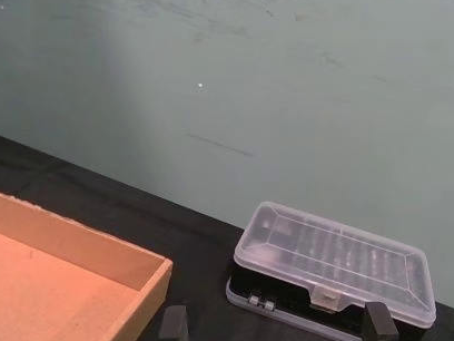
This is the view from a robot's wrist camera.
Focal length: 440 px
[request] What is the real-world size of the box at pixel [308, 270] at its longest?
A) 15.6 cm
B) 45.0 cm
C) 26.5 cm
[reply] A
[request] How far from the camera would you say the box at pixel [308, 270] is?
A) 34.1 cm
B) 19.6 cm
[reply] A
